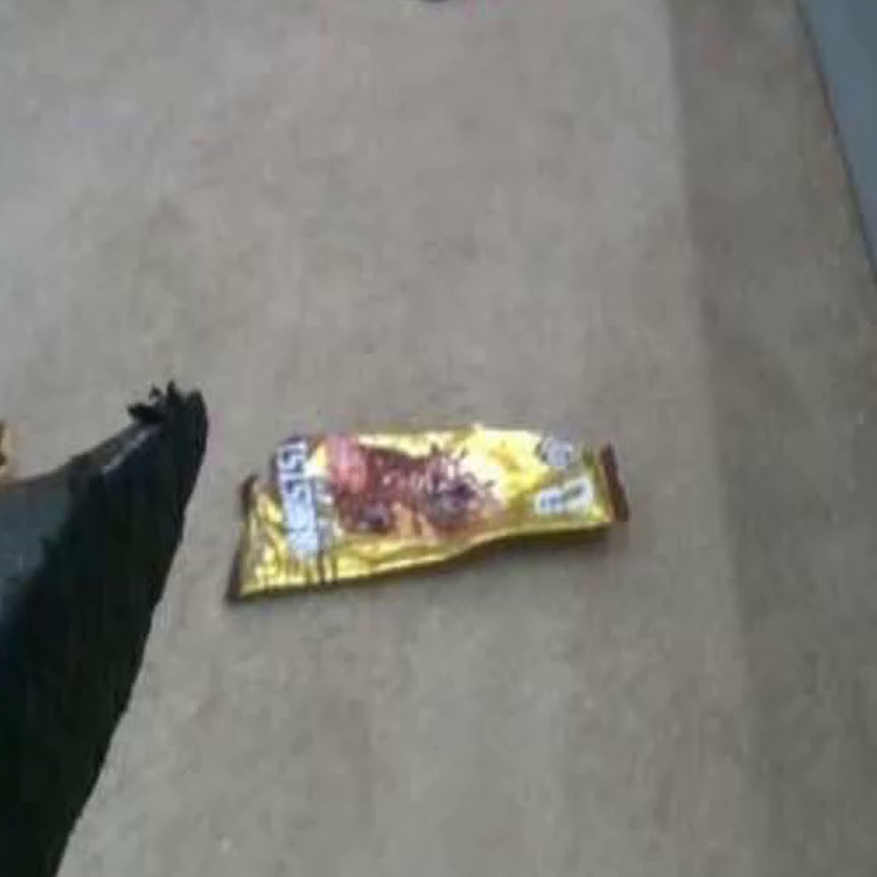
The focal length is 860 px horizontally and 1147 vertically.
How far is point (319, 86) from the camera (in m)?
0.732
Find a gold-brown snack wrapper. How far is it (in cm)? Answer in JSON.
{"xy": [347, 505], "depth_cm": 45.1}
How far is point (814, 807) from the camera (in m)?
0.366
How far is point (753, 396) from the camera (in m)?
0.506
